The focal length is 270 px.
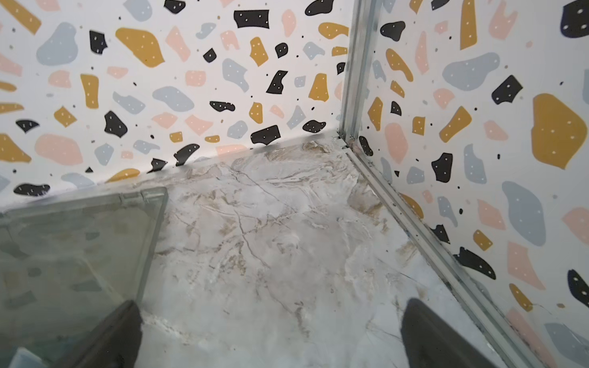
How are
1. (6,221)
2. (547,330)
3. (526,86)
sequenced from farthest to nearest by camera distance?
(6,221) > (547,330) > (526,86)

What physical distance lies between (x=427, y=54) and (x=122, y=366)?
1.314 ft

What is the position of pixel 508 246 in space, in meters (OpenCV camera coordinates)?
(0.237, 0.063, 0.328)

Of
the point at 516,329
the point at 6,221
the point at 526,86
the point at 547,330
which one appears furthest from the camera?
the point at 6,221

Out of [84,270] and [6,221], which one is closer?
[84,270]

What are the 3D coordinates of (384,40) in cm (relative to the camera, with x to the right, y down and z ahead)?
(13.5, -20.5, 40.7)

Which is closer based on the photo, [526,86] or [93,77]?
[526,86]

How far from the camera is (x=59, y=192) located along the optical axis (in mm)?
427

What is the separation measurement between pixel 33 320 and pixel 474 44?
549 millimetres

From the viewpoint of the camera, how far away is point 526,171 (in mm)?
288

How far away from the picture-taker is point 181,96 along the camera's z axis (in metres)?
0.405

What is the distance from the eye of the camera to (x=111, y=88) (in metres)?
0.361

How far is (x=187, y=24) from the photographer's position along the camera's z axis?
1.138 feet

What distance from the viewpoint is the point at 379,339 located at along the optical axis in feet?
0.917

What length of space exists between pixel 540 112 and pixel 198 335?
1.247ft

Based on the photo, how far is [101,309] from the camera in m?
0.289

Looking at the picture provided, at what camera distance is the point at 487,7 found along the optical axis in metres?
0.268

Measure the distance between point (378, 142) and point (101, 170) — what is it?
483 mm

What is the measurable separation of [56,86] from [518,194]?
57.5 centimetres

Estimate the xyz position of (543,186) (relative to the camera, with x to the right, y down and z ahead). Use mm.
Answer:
(238, 1, 280)

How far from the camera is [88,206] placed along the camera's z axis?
38.4 cm

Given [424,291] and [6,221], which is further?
[6,221]

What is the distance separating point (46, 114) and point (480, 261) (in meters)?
0.612
